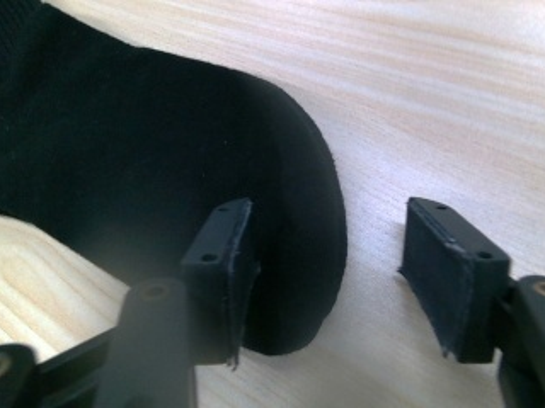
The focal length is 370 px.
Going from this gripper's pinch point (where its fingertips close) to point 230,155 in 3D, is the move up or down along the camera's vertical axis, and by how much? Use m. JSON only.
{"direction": "up", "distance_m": 0.021}

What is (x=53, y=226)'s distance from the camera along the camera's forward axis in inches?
5.51

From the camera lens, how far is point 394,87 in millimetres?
131

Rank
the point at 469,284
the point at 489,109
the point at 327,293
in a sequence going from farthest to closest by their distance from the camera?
the point at 489,109
the point at 327,293
the point at 469,284

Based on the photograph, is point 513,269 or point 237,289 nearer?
point 237,289

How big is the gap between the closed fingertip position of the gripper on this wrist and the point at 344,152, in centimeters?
3.2

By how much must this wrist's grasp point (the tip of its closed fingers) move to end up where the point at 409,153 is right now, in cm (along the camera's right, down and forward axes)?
(3.1, -2.3, 1.1)

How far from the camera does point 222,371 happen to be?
0.374ft

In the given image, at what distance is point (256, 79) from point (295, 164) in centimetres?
5.0

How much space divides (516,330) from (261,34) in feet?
0.45

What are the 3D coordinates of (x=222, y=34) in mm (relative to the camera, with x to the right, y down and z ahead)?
(-21, -72, 157)

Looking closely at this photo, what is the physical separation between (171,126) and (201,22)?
0.06 metres

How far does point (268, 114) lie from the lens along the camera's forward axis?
0.387 ft

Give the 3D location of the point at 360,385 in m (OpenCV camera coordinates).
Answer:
(0.026, 0.053, 0.106)

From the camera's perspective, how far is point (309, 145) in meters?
0.11

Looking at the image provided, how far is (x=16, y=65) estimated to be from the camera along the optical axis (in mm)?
168

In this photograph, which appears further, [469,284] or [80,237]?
[80,237]

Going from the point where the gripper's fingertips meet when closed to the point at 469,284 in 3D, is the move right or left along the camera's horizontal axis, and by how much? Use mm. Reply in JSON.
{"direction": "right", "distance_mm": 21}

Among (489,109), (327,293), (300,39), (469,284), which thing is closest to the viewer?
(469,284)

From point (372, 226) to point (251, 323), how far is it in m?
0.05

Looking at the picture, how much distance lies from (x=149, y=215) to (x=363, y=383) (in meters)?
0.08

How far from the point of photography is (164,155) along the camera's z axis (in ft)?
0.41

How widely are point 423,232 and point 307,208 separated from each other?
3.1 centimetres

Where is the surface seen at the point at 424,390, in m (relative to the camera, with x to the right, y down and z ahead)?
(0.043, 0.053, 0.102)

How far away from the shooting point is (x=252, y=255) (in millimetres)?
94

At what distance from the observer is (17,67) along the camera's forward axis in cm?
16.7

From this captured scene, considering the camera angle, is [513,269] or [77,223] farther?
[77,223]
